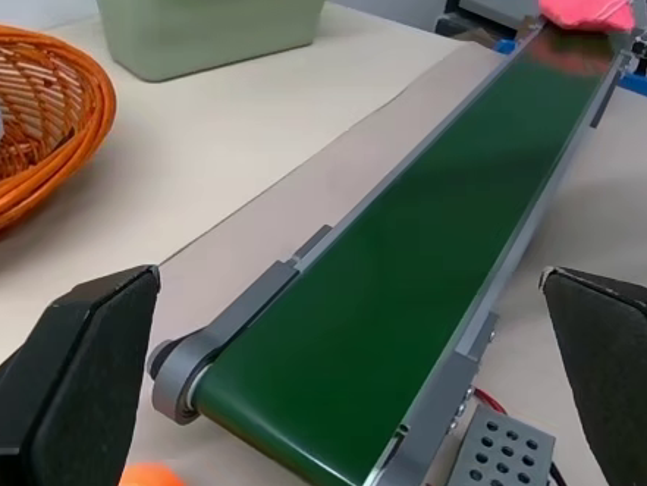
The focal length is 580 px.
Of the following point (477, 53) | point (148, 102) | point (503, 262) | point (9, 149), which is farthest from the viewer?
point (477, 53)

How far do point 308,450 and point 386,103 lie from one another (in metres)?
0.449

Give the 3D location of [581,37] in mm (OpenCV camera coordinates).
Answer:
(262, -209, 596)

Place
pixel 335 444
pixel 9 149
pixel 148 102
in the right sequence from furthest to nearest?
1. pixel 148 102
2. pixel 9 149
3. pixel 335 444

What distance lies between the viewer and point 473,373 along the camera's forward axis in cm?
24.3

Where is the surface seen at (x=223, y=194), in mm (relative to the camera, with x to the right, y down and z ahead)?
(-76, -36, 436)

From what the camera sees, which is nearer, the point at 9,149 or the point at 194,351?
the point at 194,351

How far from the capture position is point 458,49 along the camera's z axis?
2.468 feet

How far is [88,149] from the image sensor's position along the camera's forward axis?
35.5 centimetres

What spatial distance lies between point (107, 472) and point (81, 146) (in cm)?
31.3

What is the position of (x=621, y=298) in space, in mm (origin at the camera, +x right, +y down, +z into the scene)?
(42, 8, 82)

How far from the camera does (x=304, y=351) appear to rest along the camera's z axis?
0.243 metres

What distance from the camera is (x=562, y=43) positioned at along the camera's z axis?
57.6cm

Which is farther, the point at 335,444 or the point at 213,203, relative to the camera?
the point at 213,203

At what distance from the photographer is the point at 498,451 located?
0.838 ft

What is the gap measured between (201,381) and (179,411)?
14 mm

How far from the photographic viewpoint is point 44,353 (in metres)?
0.067

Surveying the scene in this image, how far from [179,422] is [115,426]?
15.6 cm

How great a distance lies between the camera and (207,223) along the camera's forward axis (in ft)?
1.329

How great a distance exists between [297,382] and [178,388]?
4.7 cm

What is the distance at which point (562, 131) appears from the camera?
16.37 inches

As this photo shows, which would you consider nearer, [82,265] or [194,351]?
[194,351]

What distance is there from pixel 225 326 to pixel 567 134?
0.292 meters
